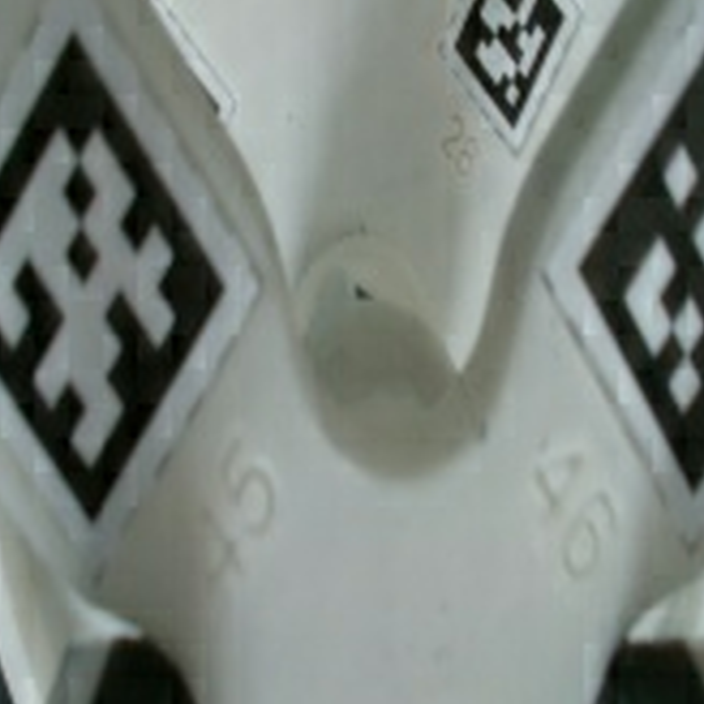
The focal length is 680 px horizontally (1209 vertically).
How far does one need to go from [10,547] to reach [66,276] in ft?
0.452

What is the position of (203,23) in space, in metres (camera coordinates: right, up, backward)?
(-0.038, 0.047, -0.171)

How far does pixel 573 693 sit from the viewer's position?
0.076 meters

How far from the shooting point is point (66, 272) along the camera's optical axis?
0.208 feet

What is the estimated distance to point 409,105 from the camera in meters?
0.174

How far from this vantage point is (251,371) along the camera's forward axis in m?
0.067

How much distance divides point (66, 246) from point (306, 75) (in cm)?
11.7

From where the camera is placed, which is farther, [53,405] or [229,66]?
[229,66]

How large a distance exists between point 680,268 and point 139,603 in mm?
57

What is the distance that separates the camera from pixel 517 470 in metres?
0.070

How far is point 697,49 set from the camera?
0.205 feet

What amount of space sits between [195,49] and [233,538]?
0.118 m

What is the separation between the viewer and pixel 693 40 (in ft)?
0.204

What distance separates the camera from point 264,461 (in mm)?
68

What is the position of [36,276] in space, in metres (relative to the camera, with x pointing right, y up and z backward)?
(-0.029, 0.004, -0.063)

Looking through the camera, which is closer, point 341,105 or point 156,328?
point 156,328

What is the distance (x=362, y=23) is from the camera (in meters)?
0.172

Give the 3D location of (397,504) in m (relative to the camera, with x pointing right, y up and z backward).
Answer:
(0.005, -0.009, -0.070)

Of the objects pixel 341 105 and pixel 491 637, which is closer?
pixel 491 637
